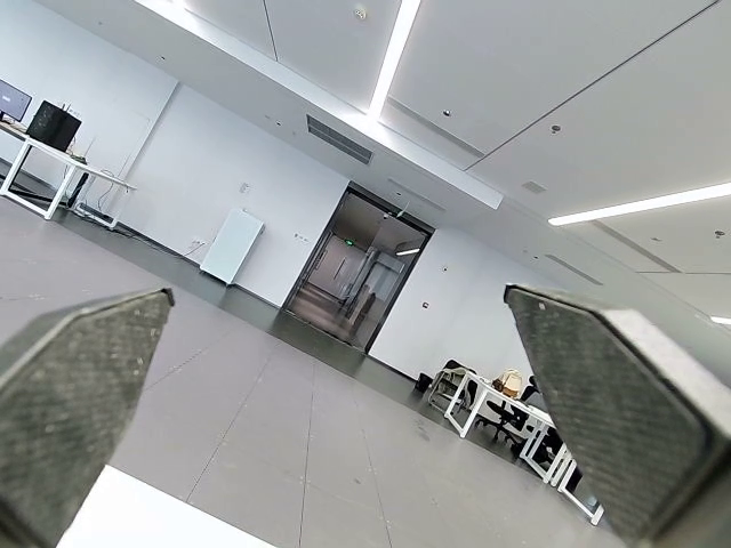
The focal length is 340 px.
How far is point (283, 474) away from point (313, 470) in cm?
22.0

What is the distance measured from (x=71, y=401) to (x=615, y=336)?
9.2 centimetres

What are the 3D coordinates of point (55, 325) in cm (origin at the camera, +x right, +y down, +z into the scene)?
(-4.9, 0.7, 5.6)

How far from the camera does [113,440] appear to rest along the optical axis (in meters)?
0.07

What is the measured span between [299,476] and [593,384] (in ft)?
6.56

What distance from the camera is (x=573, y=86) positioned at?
85.12 inches

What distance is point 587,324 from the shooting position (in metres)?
0.06

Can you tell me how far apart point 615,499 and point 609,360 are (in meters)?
0.02

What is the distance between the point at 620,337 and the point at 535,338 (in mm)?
25

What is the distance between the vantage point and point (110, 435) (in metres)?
0.07

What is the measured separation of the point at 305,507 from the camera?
158.6 centimetres

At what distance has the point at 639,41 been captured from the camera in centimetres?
174.1

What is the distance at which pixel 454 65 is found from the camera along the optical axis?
8.111ft

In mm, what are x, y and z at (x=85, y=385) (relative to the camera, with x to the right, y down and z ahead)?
(-48, 18, 61)

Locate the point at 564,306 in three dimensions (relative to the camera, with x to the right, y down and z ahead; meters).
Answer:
(0.042, 0.004, 0.070)

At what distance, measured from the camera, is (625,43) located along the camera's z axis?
1783 millimetres

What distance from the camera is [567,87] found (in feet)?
7.21

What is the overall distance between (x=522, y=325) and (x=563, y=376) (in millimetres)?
18
